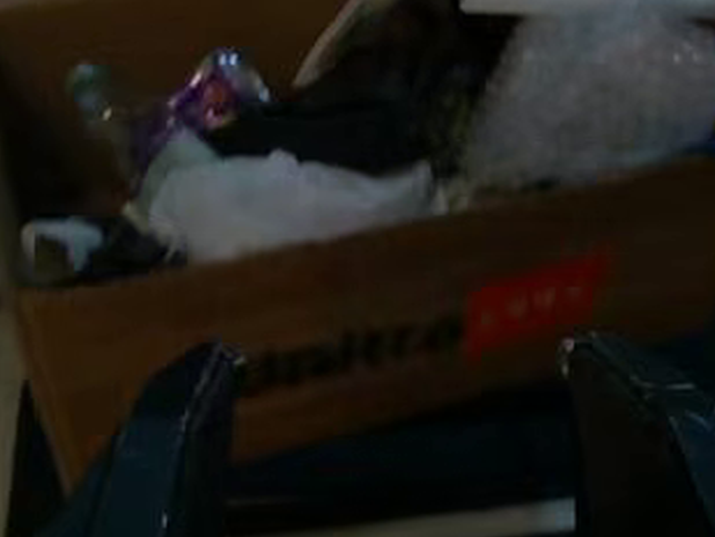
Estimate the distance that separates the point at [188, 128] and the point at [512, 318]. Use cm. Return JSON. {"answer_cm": 23.6}
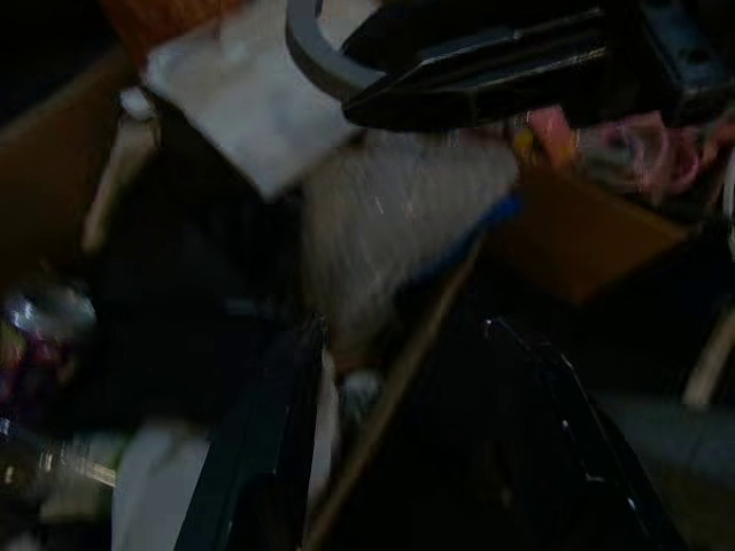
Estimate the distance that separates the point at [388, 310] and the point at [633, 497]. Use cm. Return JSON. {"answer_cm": 24.0}
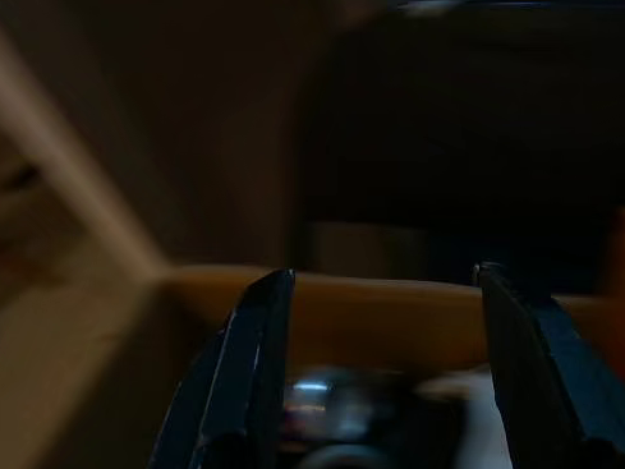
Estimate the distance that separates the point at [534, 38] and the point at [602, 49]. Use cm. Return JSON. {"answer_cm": 3.8}
